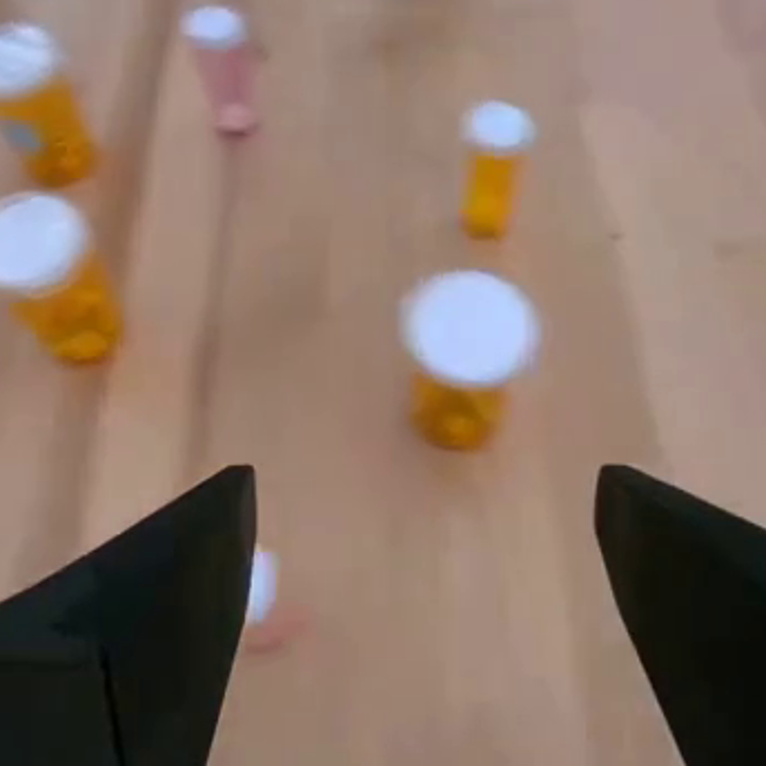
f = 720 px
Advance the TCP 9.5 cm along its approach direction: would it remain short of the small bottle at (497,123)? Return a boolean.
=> true
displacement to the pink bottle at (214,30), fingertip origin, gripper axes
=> left: 7.9 cm / up: 8.7 cm / forward: 28.7 cm
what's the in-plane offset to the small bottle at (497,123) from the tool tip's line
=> right: 4.9 cm / up: 4.5 cm
